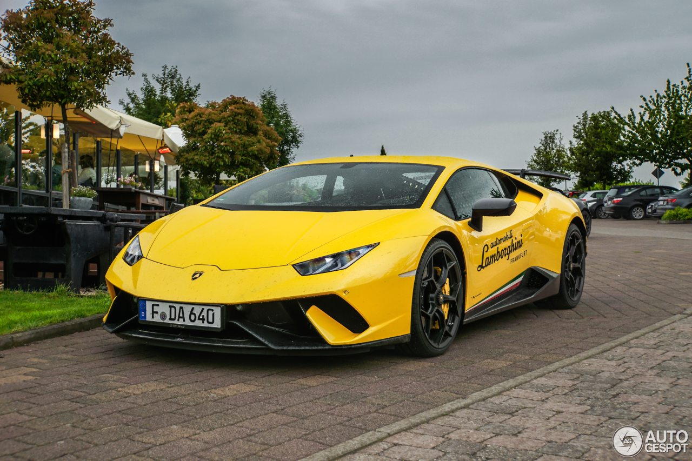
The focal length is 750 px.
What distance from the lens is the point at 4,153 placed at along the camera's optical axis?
14.2 meters

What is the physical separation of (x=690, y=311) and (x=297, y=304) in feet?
12.8

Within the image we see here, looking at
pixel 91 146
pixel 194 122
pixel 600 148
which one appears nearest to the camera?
pixel 91 146

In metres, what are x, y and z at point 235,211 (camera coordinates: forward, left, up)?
(4.99, 0.74, 0.13)

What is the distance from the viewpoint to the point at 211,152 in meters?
29.0

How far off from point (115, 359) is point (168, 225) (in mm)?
953

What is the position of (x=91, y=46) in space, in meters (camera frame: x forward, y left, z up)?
(11.76, 4.01, 2.90)

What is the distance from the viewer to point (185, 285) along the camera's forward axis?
163 inches

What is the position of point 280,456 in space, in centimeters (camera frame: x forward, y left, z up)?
(280, 24, -85)

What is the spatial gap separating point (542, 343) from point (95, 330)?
3.22 metres

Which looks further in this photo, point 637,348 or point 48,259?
point 48,259

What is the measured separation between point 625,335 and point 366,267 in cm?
236

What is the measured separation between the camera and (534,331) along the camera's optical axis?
5.69 meters

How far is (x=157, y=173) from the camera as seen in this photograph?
88.8ft

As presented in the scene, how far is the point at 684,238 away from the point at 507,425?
17565mm

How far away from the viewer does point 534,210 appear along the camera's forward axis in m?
6.28

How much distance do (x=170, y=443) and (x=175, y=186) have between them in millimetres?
29744

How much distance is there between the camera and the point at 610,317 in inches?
247

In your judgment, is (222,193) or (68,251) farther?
(68,251)

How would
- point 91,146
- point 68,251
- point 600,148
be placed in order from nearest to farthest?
point 68,251 < point 91,146 < point 600,148

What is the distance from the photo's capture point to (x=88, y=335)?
528 centimetres

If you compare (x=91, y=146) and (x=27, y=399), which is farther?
(x=91, y=146)

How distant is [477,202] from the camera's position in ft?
16.8
